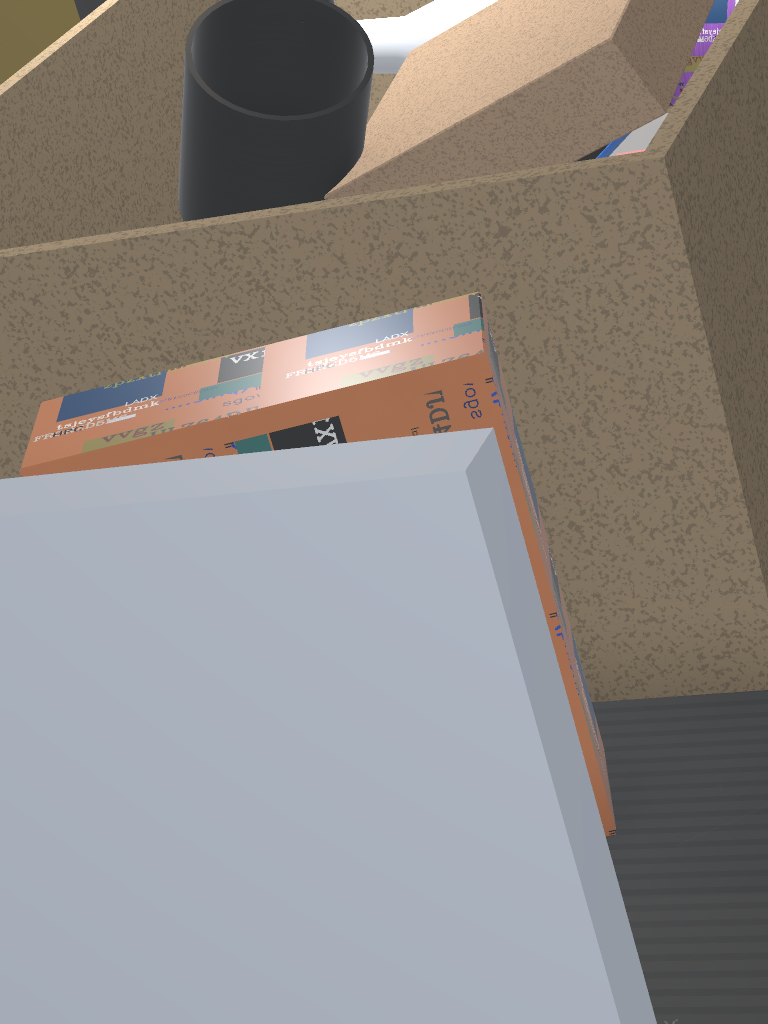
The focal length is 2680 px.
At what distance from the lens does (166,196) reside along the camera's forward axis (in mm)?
1448

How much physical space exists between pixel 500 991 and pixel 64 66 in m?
0.838

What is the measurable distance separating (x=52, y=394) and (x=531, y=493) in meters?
0.223

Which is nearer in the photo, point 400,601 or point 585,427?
point 400,601

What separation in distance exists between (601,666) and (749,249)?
0.173m

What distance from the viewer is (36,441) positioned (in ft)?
3.053

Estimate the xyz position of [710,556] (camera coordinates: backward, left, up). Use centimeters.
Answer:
(-101.5, -12.4, -1.7)

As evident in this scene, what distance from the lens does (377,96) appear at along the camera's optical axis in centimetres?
162.2

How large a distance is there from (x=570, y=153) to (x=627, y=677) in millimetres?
304

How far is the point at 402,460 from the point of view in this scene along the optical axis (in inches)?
22.17

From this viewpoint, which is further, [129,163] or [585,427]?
[129,163]

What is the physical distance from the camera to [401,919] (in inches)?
24.13

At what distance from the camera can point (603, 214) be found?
0.961 metres

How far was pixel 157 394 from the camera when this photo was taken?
37.03 inches

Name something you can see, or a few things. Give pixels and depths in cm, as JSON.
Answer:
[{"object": "mug", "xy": [271, 79], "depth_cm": 135.3}]

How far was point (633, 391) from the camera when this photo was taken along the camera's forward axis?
3.254 feet

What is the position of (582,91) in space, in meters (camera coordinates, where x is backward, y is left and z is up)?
(-1.225, -0.091, 0.192)

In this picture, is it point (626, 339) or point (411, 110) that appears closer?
point (626, 339)
